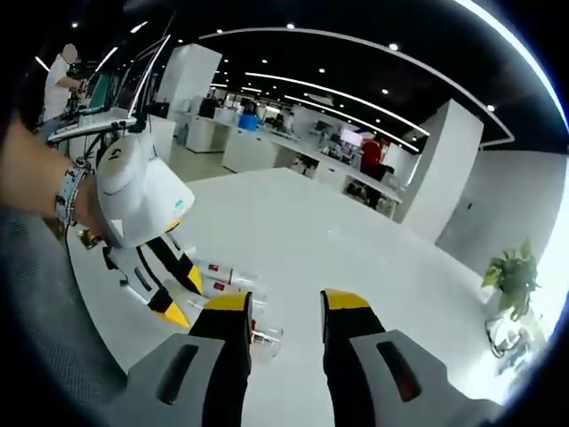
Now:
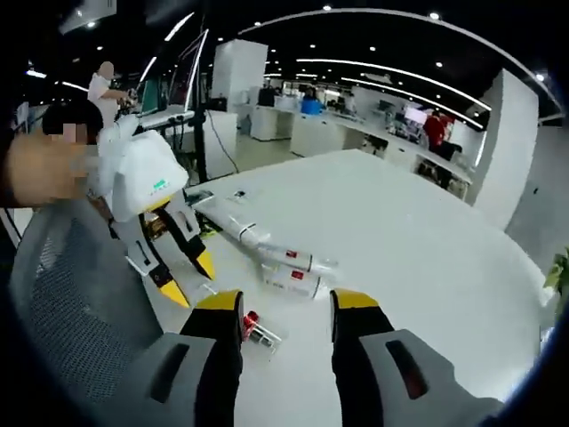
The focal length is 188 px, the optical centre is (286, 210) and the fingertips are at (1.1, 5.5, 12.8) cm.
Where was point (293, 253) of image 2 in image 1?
[216, 266]
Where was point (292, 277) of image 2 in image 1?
[215, 289]
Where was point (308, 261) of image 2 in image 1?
[228, 274]
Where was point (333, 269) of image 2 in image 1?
[254, 282]
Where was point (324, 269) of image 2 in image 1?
[244, 281]
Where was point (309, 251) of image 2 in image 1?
[231, 265]
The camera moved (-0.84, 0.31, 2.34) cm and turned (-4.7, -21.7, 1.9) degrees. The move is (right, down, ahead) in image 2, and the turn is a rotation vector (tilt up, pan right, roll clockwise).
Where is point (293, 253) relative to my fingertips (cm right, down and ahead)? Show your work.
Same point in image 1: (216, 266)
Lens distortion: small
Without the rotation = (216, 266) rotated by (4.7, 21.7, -1.9) degrees = (292, 248)
Shift in y = 248 - 253 = -5 px, too small to triangulate
Depth ≈ 26.5 cm
Right of the camera = (x - centre x) × depth / focal length = (293 - 286) × 26.5 / 188 = 1.0 cm
Down from the camera = (y - centre y) × depth / focal length = (253 - 210) × 26.5 / 188 = 6.1 cm
Offset = (right, down, depth) - fingertips = (1.0, 6.1, 26.5) - (1.1, 5.5, 12.8) = (-0.1, 0.6, 13.7) cm
Would the fingertips close on that exact spot? no
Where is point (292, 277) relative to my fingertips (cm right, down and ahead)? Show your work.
Same point in image 1: (215, 289)
Lens distortion: too large to triangulate
Depth ≈ 22.9 cm
Right of the camera ≈ 0.9 cm
Down from the camera ≈ 8.6 cm
Offset = (right, down, depth) - fingertips = (0.9, 8.6, 22.9) - (1.1, 5.5, 12.8) = (-0.2, 3.1, 10.1) cm
Would the fingertips close on that exact spot? no
